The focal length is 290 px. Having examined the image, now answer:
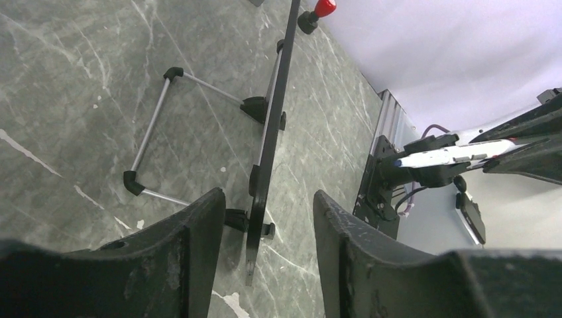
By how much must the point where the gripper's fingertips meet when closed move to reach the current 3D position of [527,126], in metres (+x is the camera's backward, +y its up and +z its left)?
(-0.015, 0.038, -0.149)

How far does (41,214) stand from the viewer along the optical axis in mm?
222

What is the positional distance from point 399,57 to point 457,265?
2.535 ft

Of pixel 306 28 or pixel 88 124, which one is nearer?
pixel 88 124

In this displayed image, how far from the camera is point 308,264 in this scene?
384mm

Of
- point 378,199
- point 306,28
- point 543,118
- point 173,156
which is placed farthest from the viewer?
point 306,28

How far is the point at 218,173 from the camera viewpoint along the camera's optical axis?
0.340 metres

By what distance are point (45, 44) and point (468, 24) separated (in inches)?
28.79

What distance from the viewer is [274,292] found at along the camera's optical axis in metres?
0.335

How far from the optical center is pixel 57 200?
231 mm

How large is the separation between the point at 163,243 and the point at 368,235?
0.060m

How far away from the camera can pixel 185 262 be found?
8.8 centimetres

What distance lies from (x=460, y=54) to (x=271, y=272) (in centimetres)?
64.6

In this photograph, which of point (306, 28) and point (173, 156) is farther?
point (306, 28)

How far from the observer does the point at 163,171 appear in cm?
29.7

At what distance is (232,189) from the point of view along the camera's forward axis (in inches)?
13.61

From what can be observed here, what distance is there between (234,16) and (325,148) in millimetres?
261

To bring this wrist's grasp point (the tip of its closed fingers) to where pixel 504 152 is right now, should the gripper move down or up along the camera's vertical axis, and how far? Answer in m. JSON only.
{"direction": "up", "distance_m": 0.023}

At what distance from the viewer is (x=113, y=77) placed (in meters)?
0.294

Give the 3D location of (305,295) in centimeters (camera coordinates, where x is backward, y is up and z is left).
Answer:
(-36.5, -17.2, -3.3)

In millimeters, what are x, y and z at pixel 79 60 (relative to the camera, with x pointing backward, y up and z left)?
(-277, 98, 197)

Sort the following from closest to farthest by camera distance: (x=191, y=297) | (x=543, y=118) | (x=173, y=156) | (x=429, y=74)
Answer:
(x=191, y=297), (x=543, y=118), (x=173, y=156), (x=429, y=74)

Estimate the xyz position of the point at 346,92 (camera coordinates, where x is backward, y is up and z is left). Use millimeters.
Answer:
(-617, 148, -144)

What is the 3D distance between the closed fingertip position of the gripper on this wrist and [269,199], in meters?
0.230

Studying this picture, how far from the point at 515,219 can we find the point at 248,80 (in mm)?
916

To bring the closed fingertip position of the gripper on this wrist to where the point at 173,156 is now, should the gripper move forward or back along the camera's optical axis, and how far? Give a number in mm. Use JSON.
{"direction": "forward", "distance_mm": 160}

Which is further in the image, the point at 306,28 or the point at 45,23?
the point at 306,28
